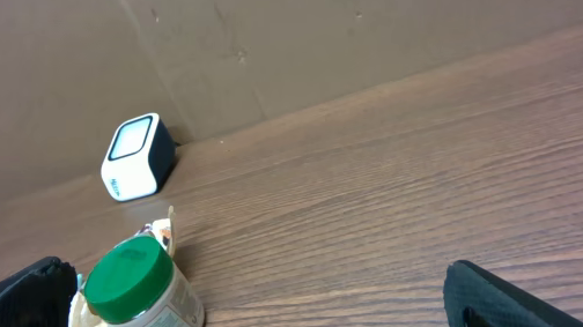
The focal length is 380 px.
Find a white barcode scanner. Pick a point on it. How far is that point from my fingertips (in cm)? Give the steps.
Where the fingertips would meet: pixel (265, 278), depth ~ 9.5 cm
White barcode scanner: pixel (137, 164), depth ~ 55.7 cm
Ahead = object depth - fingertip depth = 55.7 - 9.5 = 46.2 cm
Right of the fingertips ~ -19.1 cm
Down from the fingertips ~ 0.1 cm
Distance = sqrt(ahead**2 + right**2 + down**2) = sqrt(46.2**2 + (-19.1)**2 + 0.1**2) = 50.0 cm
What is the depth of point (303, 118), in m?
0.603
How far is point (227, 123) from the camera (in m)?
0.675
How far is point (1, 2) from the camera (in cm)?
62.1
